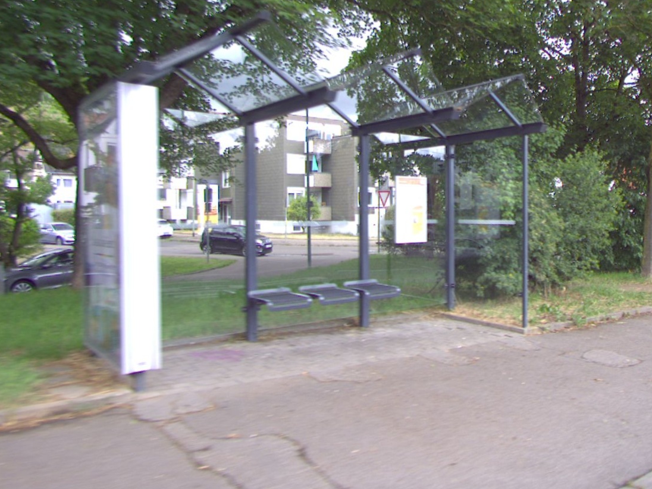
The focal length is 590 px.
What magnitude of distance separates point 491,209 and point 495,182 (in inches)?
15.4

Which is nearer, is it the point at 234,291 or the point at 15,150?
the point at 234,291

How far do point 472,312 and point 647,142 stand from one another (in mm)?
9305

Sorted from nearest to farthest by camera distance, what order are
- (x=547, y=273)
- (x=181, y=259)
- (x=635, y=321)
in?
(x=635, y=321) < (x=547, y=273) < (x=181, y=259)

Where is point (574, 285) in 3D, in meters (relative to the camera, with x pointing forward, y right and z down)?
(10.22, 4.50, 0.72)

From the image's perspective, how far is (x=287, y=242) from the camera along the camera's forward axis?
40.5 meters

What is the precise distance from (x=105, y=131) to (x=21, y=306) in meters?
3.92

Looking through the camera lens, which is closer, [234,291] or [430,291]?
[430,291]

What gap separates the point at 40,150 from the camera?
2395cm

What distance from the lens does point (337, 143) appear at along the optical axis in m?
50.1

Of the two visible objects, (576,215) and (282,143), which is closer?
(576,215)

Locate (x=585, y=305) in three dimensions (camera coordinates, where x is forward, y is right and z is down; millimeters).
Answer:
(8052, 3701, 851)

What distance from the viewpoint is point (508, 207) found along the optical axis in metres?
7.93

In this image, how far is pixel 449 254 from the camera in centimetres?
924

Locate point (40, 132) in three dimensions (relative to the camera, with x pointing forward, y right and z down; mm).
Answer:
(23922, -10609, -4105)

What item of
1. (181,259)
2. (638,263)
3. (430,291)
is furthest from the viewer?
(181,259)

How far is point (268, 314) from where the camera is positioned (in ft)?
24.1

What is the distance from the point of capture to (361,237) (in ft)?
23.7

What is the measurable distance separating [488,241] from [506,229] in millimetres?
531

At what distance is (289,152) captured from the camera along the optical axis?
50.7 meters

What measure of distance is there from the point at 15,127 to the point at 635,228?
21161 millimetres

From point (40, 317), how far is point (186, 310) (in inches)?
66.1

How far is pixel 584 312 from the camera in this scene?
7.61 meters
